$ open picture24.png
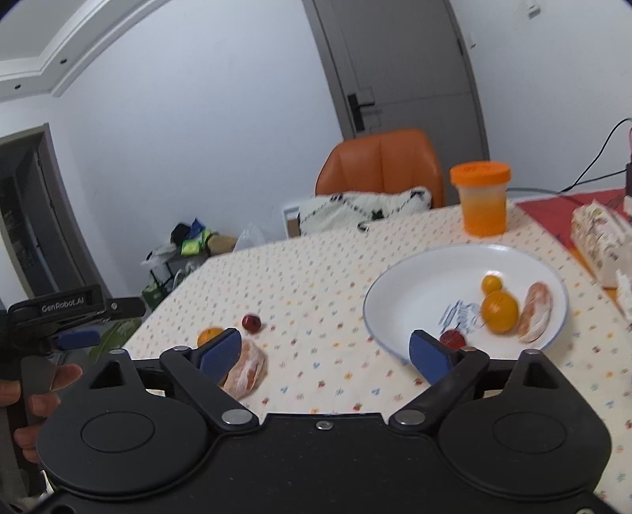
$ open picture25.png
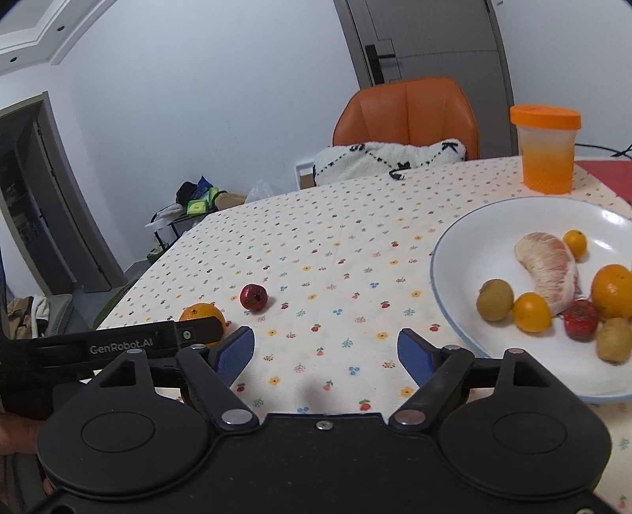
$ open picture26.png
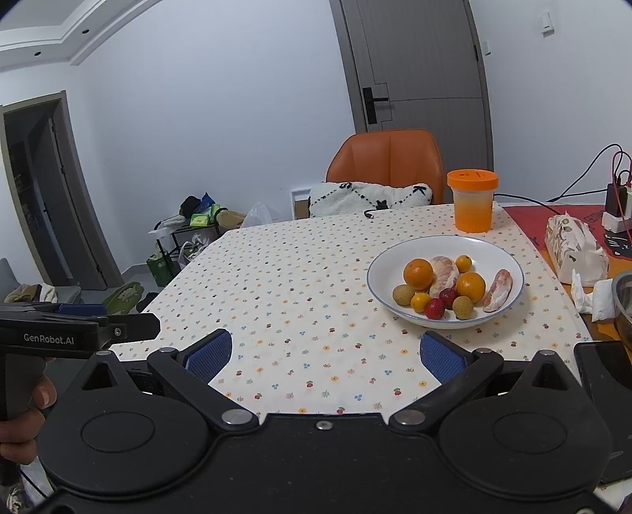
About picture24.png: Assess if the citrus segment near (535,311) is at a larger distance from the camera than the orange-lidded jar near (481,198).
No.

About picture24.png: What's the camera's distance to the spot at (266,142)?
67.1 inches.

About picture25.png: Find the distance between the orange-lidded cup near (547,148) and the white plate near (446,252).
9.1 inches.

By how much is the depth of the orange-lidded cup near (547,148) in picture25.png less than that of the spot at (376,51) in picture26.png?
45.9 inches.

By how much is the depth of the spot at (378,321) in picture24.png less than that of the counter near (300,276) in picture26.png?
8.2 inches.

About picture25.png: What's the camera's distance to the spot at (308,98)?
58.3 inches.

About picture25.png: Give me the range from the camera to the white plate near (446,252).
7.8 inches.

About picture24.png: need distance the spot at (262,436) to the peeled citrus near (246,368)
9.8 inches.

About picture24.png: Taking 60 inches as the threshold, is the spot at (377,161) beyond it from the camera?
No.

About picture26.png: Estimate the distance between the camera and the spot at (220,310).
17.3 inches.

